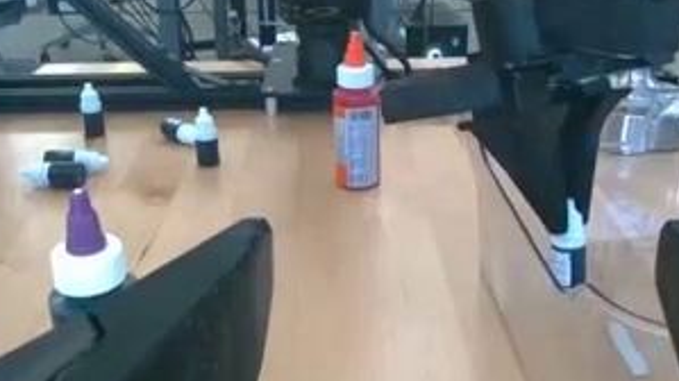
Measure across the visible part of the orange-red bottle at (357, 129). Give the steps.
Real size: about 11.8 cm
Edge pixels: (351, 32), (361, 189)
Size in pixels = sqrt((361 - 351)^2 + (189 - 32)^2) = 157 px
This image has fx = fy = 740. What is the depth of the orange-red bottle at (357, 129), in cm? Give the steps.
Depth = focal length * real size / size in pixels = 740 * 11.8 / 157 = 55.6 cm
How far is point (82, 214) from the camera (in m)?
0.28
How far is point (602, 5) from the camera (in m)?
0.34
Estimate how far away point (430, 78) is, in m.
0.35
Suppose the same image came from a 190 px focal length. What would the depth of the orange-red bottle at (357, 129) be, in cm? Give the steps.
Depth = focal length * real size / size in pixels = 190 * 11.8 / 157 = 14.3 cm
